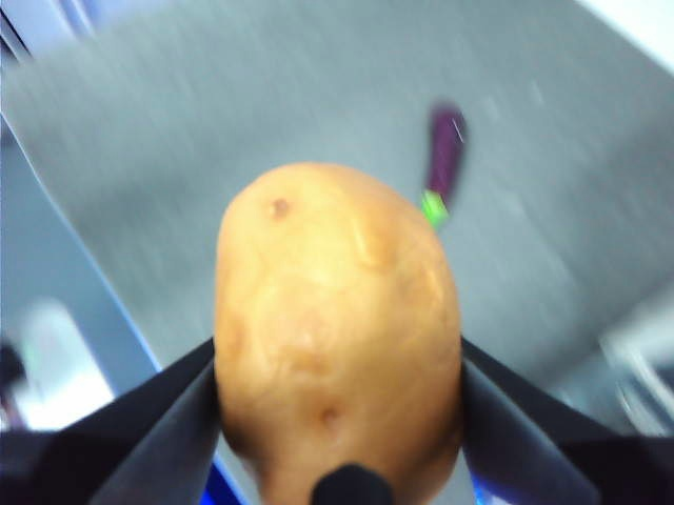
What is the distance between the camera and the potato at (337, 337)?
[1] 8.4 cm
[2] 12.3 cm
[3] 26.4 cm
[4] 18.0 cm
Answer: 1
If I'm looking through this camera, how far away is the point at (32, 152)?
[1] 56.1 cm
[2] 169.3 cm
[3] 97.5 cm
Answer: 1
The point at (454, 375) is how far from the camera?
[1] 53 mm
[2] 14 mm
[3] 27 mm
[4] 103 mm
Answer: 4
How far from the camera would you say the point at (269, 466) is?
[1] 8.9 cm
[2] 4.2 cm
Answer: 1
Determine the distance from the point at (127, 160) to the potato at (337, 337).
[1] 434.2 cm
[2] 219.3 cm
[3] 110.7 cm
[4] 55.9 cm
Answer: 4
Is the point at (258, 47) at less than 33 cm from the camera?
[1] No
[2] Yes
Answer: 1
